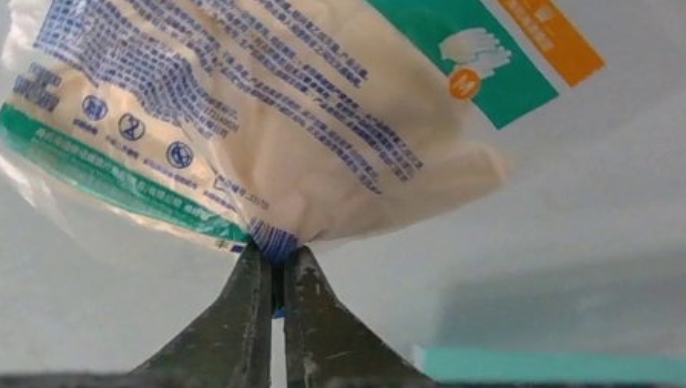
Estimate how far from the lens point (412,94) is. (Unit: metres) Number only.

0.122

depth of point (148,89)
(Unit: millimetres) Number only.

120

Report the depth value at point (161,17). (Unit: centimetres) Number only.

11.5

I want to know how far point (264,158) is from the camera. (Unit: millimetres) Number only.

125

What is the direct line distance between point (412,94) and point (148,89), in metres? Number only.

0.049

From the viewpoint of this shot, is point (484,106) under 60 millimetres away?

no

